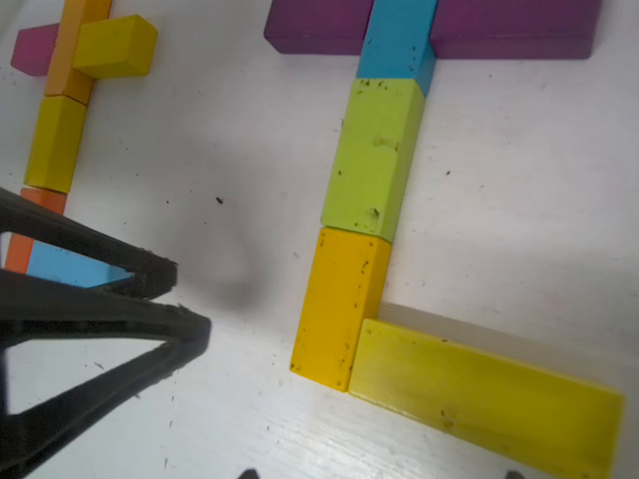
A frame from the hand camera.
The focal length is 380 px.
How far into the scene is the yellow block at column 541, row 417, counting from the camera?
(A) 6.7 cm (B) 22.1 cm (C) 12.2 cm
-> C
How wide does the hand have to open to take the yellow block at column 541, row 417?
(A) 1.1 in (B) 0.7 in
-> A
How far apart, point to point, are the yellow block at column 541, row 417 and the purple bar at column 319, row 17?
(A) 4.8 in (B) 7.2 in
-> B
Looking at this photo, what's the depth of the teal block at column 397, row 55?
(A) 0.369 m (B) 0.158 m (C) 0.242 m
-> B
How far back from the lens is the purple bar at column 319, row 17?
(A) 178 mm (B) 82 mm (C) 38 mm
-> A
